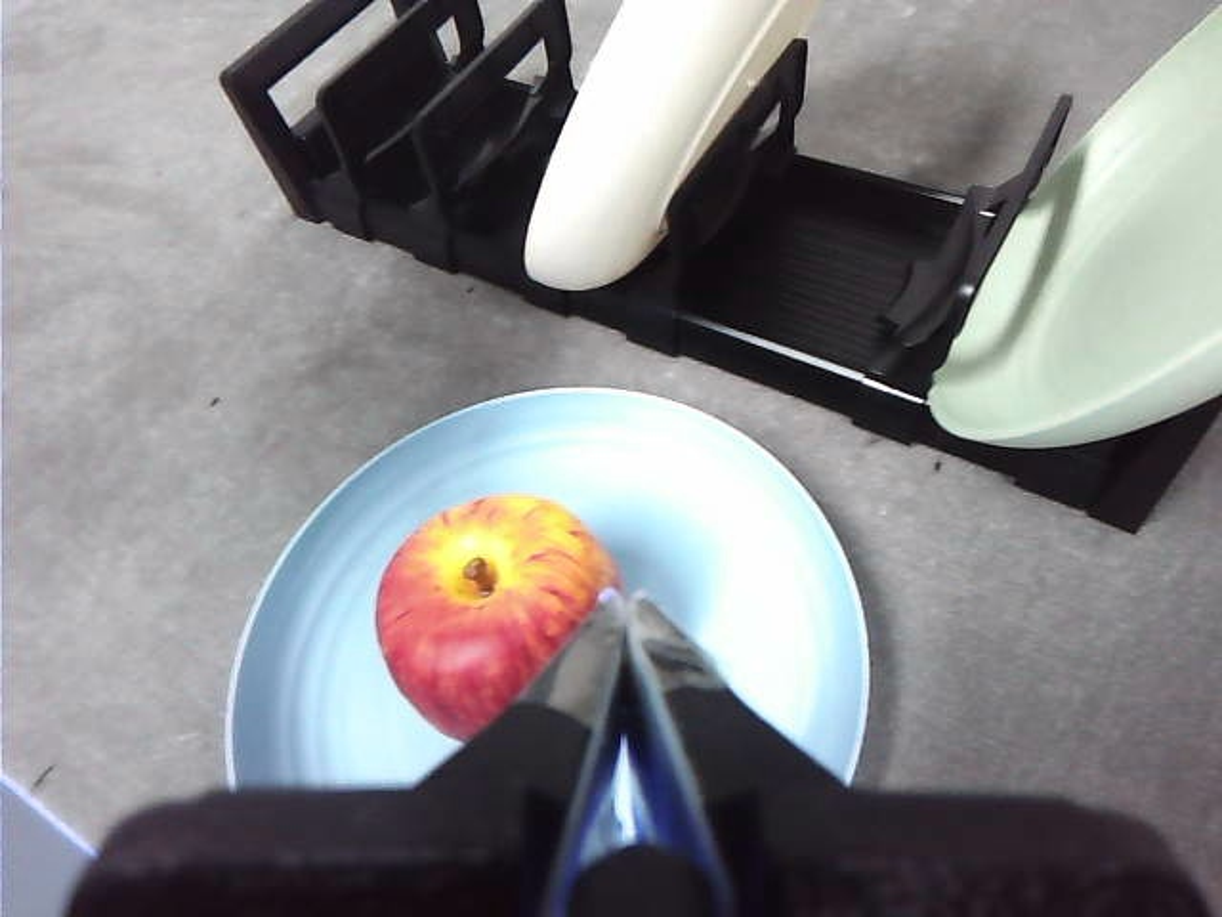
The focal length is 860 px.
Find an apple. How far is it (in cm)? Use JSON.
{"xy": [487, 614], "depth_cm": 22.5}
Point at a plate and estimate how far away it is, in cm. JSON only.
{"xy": [745, 553], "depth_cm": 29.7}
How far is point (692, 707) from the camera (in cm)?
9.5
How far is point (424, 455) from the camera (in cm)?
32.2
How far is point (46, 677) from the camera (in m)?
0.312
